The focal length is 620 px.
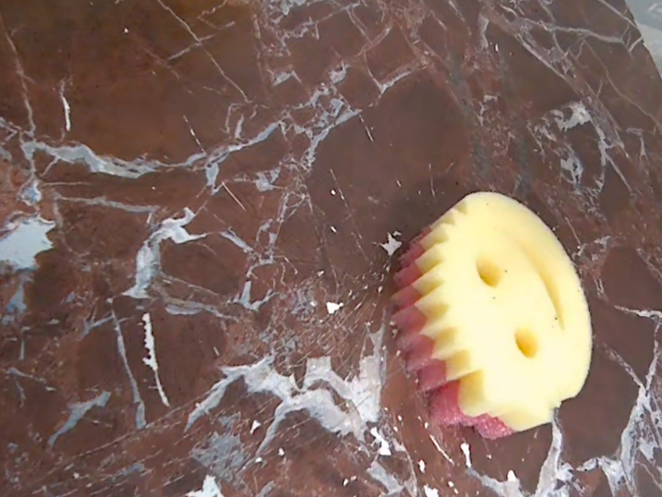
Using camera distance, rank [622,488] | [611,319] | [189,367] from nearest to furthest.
[189,367] < [622,488] < [611,319]

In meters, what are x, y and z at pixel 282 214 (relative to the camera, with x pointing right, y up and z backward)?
(-0.020, 0.014, -0.282)

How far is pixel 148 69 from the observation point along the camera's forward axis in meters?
0.275

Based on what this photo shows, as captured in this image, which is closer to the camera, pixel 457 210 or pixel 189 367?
pixel 189 367

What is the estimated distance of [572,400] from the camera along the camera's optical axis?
1.093ft

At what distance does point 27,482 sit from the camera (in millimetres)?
198

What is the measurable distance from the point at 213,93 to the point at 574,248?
9.53 inches

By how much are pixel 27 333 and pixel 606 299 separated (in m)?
0.326

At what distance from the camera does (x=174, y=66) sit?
0.925ft

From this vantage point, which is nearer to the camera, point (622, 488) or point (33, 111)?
point (33, 111)

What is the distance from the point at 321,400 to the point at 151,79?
14.4 centimetres

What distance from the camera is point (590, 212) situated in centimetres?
41.4

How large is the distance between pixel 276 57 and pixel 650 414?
29.6 cm

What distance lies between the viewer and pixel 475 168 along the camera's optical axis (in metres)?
0.365

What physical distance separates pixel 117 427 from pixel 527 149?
0.976ft

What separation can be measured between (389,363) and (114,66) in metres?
0.164

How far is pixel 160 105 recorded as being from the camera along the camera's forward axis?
0.270 metres

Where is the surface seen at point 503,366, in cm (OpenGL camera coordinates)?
(7.6, -4.8, -26.2)

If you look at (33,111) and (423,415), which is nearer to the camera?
(33,111)

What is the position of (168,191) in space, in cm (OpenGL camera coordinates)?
(-6.2, 2.1, -25.8)

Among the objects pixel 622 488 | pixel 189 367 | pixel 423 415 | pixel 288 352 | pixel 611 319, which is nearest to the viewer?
pixel 189 367

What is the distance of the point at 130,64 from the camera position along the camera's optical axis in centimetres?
27.1

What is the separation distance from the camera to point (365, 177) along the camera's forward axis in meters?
0.316
